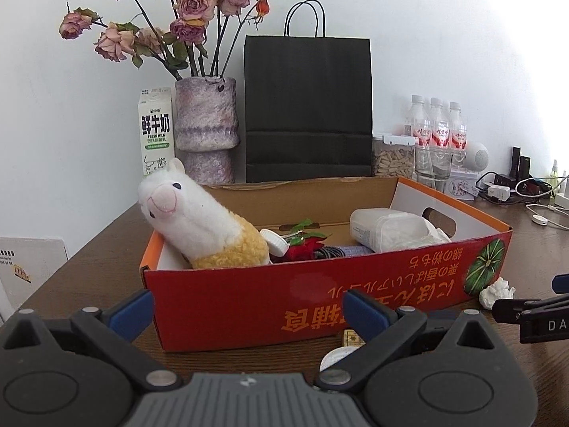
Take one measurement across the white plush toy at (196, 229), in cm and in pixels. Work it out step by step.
Real size ~ 4.7 cm
Endpoints: (179, 250), (220, 204)
Size in pixels = sqrt((220 - 179)**2 + (250 - 204)**2) = 62 px
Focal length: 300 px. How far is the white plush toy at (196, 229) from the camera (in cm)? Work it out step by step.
Depth = focal length * real size / size in pixels = 300 * 4.7 / 62 = 22.7 cm
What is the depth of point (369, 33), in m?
0.568
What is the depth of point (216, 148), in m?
0.566
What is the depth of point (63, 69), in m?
0.620
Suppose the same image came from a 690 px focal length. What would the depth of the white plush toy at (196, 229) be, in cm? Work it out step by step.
Depth = focal length * real size / size in pixels = 690 * 4.7 / 62 = 52.3 cm
